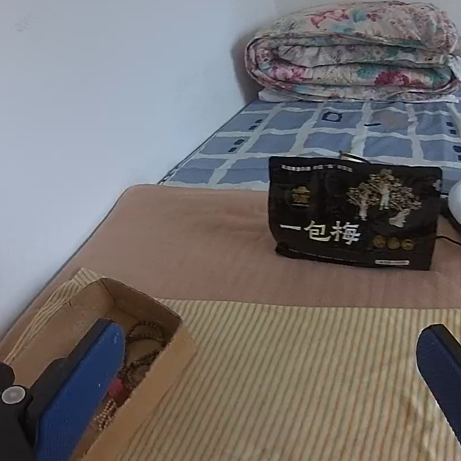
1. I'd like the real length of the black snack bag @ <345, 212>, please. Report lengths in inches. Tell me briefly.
Somewhere around 9.1 in.
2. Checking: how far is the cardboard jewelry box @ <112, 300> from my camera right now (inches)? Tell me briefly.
About 18.4 in from the camera.
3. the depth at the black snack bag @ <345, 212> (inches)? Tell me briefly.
The black snack bag @ <345, 212> sits about 18.4 in away.
